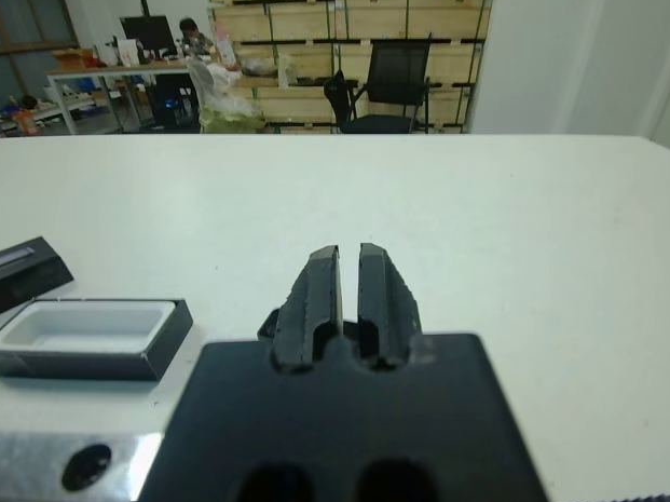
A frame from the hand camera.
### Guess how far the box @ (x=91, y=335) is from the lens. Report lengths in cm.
22.0 cm

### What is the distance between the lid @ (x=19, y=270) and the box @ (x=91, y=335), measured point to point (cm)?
9.6 cm

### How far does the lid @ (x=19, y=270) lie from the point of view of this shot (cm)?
25.2 cm

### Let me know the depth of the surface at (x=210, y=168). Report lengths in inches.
19.6 in

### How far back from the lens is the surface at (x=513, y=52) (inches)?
77.5 in

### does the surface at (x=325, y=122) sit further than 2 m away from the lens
yes

